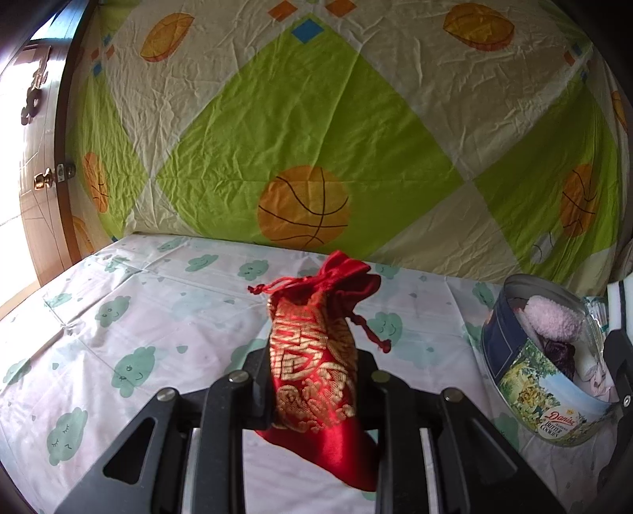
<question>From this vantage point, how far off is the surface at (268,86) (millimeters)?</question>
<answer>276 mm</answer>
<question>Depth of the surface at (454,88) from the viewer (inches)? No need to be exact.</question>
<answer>9 in</answer>
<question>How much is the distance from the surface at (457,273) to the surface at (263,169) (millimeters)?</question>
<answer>375 mm</answer>
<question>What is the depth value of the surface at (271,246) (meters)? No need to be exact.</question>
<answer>0.43 m</answer>
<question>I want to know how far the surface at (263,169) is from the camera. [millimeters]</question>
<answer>340 mm</answer>
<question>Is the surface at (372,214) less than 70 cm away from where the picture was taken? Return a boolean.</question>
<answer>true</answer>
